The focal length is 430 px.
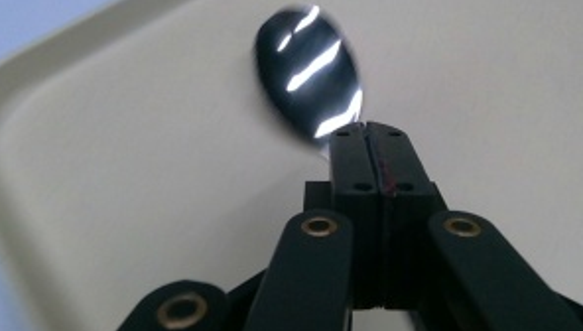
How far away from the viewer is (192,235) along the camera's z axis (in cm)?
13.8

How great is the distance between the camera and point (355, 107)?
14.1 centimetres

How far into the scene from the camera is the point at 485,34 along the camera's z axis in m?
0.166

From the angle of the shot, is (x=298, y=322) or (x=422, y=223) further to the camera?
(x=422, y=223)

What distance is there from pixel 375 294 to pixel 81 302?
0.091 metres

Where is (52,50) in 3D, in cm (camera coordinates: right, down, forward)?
(-8.7, -4.2, 15.9)

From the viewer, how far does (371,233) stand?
81mm

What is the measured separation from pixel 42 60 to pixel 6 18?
4.5cm

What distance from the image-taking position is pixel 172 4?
0.569 feet

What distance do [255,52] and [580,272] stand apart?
124mm

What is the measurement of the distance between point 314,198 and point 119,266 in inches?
2.98

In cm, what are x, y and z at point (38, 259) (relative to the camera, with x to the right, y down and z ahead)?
(-7.4, 2.7, 13.2)

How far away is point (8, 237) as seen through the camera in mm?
132

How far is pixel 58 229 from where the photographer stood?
140mm

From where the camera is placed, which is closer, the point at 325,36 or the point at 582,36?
the point at 325,36

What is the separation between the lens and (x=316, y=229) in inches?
2.99

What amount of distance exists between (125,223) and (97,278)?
18mm

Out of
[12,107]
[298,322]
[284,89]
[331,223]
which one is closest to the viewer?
[298,322]

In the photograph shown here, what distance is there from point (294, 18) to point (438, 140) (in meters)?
0.065

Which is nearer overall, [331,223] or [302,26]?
[331,223]

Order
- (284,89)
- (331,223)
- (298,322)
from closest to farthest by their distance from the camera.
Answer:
1. (298,322)
2. (331,223)
3. (284,89)

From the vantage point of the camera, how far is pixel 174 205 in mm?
142

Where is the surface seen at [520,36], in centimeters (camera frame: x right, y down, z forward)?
(9.4, -5.3, 16.5)
